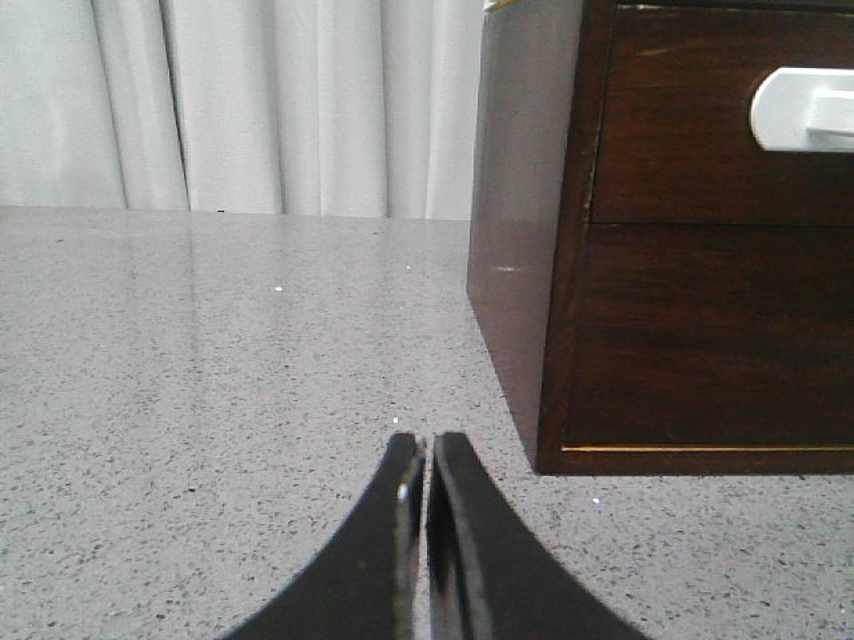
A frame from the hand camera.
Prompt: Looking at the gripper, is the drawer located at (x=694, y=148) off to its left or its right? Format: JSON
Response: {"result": "right"}

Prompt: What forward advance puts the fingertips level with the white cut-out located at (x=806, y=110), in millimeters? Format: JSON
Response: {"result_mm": 154}

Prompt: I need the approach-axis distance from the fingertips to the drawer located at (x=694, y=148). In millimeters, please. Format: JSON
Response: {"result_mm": 156}

